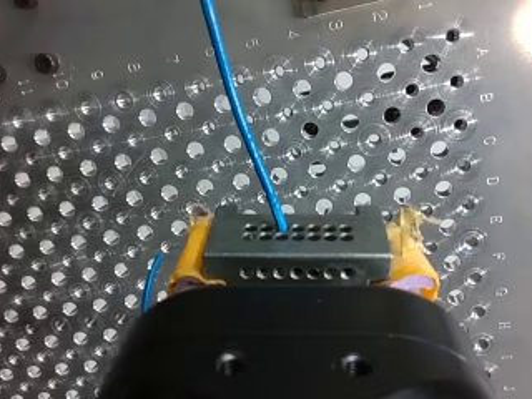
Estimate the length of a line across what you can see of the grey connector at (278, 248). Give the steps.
True span: about 4.3 cm
Opposite edges: (205, 250), (389, 246)
Span in the image = sqrt((389 - 205)^2 + (250 - 246)^2) = 184 px
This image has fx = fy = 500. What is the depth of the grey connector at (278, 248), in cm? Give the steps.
Depth = focal length * true span / span in the image = 500 * 4.3 / 184 = 11.7 cm
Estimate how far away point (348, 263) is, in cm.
11.2
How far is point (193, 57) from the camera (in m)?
0.242
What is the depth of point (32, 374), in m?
0.321
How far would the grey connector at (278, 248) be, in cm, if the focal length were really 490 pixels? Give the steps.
Depth = focal length * true span / span in the image = 490 * 4.3 / 184 = 11.5 cm
